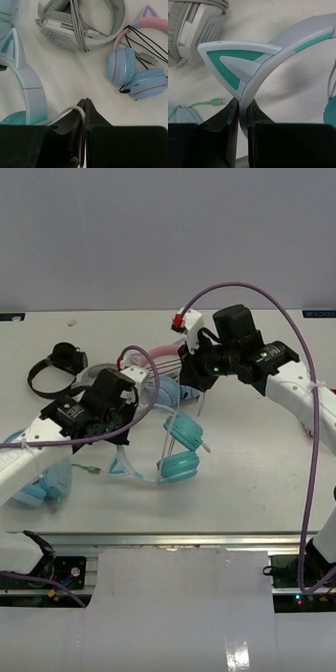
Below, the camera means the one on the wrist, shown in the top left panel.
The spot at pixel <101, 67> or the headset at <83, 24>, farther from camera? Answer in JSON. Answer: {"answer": "spot at pixel <101, 67>"}
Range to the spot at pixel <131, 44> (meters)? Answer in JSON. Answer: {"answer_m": 0.346}
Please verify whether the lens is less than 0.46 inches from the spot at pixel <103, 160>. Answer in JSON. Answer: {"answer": false}
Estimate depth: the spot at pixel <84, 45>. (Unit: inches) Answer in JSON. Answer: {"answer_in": 11.9}
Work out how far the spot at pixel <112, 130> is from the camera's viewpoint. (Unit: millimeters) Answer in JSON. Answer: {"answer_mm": 32}
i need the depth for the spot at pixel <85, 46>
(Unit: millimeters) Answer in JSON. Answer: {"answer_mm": 305}
